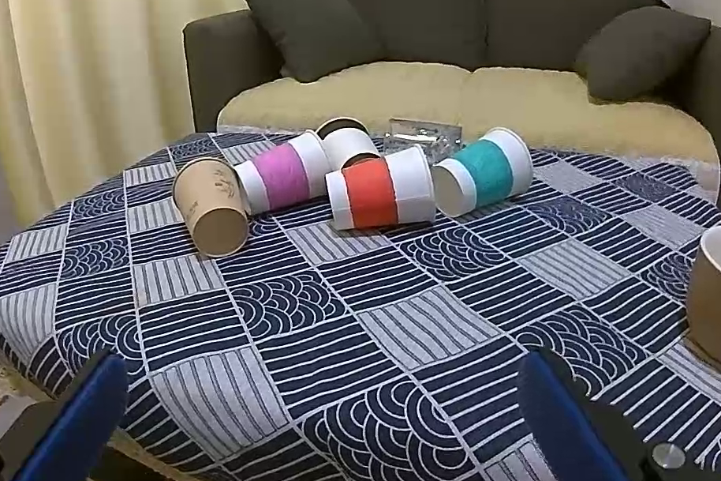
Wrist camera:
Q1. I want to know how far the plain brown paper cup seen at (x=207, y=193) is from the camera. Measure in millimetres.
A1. approximately 423 mm

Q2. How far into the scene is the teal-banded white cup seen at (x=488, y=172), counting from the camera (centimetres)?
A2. approximately 43.6 cm

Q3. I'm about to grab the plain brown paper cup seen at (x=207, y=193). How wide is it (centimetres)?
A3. approximately 5.6 cm

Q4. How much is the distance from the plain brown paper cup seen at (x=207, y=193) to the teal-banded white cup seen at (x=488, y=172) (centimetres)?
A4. approximately 25.9 cm

